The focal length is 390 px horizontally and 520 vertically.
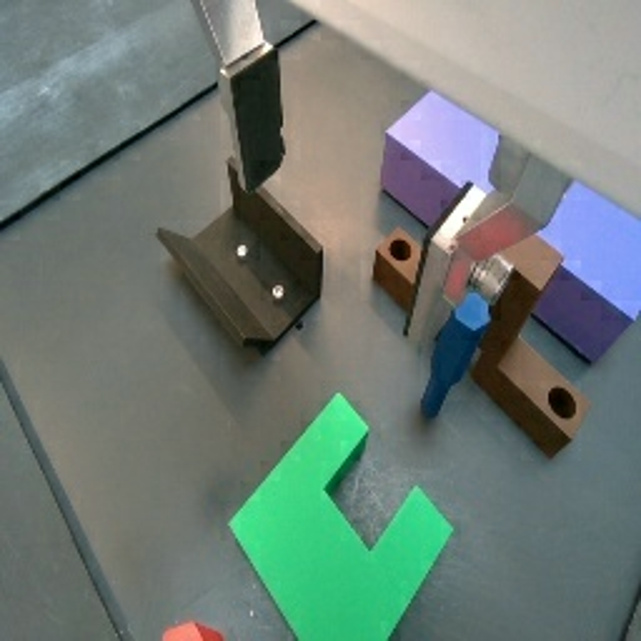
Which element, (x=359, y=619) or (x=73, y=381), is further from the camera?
(x=73, y=381)

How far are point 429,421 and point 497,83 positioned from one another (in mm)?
264

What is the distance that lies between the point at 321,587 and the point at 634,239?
12.43 inches

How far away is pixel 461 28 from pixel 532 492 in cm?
28.6

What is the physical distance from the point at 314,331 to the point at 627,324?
23.6cm

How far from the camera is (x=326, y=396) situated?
0.313 meters

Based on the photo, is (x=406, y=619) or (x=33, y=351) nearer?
(x=406, y=619)

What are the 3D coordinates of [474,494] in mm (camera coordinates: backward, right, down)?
(-280, 116, 94)

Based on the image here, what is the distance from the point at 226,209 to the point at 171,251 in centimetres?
8.9

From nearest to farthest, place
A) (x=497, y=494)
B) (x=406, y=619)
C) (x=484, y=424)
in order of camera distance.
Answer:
(x=406, y=619) → (x=497, y=494) → (x=484, y=424)

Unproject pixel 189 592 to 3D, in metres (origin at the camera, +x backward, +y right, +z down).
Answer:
(-0.253, -0.081, 0.134)

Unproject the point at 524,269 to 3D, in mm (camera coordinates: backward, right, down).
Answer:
(-238, 130, -23)

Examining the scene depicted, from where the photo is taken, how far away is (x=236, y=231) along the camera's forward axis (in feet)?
1.243

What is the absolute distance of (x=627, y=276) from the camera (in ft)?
0.968

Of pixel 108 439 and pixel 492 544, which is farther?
pixel 108 439

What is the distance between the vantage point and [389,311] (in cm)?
34.8

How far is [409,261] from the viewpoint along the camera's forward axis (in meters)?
0.333

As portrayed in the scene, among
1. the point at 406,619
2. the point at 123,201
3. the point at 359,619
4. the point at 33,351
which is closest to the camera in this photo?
the point at 359,619

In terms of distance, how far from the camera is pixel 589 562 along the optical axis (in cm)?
26.1

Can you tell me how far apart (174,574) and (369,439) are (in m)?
0.153

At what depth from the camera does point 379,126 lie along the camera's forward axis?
1.505 feet

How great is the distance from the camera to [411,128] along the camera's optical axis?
371 mm

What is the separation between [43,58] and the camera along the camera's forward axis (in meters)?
0.398
